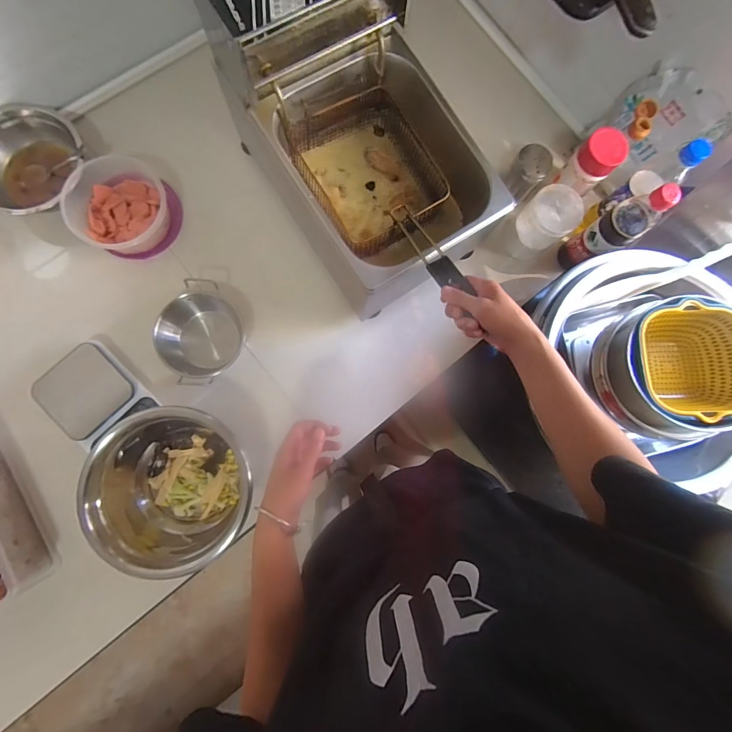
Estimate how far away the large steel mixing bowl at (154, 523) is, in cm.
57.5
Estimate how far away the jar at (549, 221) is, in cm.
67.9
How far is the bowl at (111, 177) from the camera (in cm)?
63.4
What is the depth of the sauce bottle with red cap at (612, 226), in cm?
61.2
